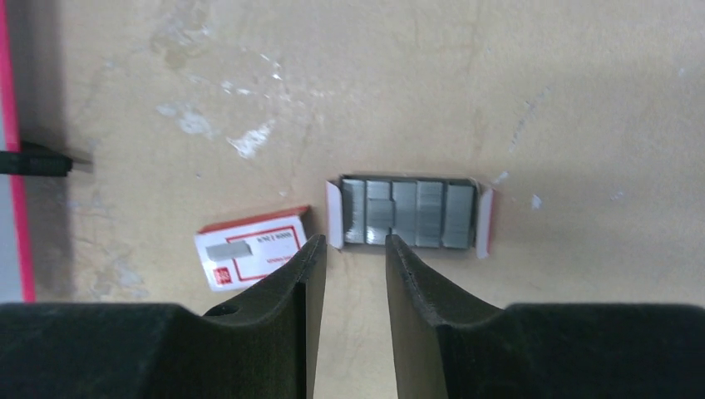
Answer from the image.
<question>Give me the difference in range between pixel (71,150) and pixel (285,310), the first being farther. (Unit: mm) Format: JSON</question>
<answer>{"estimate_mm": 154}</answer>
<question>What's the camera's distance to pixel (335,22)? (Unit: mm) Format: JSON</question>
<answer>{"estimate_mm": 179}</answer>
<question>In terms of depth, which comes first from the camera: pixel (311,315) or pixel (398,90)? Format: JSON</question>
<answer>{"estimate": "pixel (311,315)"}</answer>
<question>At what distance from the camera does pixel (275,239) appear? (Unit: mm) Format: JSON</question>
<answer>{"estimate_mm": 198}</answer>
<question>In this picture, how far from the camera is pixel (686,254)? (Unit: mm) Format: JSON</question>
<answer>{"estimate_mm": 174}</answer>
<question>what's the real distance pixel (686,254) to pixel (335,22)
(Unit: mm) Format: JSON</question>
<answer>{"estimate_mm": 207}</answer>
